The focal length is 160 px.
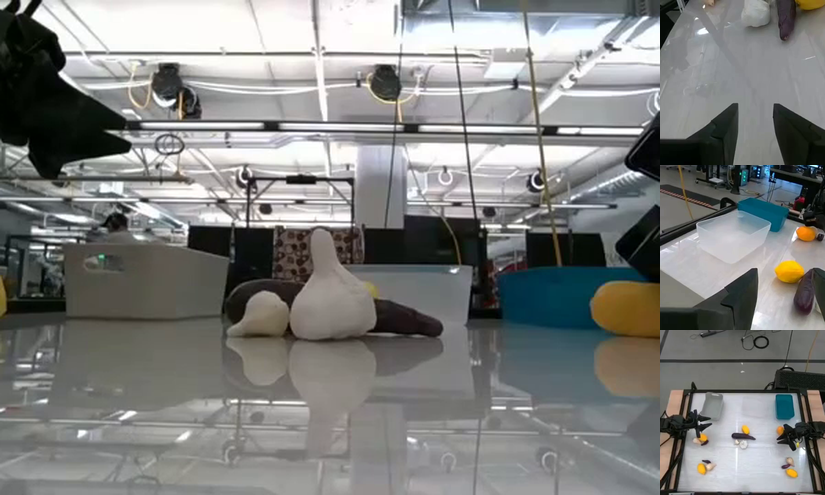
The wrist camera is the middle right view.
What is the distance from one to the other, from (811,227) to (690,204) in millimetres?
2875

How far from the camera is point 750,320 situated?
0.281ft

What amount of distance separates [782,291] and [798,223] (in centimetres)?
44.4

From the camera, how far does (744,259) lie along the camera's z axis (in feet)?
1.365

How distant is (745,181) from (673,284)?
16.363 feet

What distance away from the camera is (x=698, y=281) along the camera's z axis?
1.105ft

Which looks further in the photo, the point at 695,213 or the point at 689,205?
the point at 689,205

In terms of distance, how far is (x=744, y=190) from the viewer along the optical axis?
4315 millimetres

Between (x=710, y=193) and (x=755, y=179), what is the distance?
2410 mm

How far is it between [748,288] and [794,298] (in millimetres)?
243

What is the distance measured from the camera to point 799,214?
2.419 ft

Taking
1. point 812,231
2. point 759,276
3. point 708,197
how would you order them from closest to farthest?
point 759,276
point 812,231
point 708,197

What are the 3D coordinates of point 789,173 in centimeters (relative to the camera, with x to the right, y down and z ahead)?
(36.9, -58.5, 119.2)

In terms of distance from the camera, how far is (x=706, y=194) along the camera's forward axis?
3.661 metres

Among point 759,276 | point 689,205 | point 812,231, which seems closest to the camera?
point 759,276

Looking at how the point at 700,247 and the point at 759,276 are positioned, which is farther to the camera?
the point at 700,247

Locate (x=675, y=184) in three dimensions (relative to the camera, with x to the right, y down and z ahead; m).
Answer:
(-1.555, -1.486, 4.008)

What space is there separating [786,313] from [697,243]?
29.7cm

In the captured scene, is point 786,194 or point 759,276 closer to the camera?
point 759,276

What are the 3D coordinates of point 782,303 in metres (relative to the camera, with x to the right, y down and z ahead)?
(0.080, 0.112, 0.301)

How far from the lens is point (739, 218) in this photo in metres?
0.538

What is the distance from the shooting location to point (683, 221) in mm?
2456

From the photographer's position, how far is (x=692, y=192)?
144.23 inches
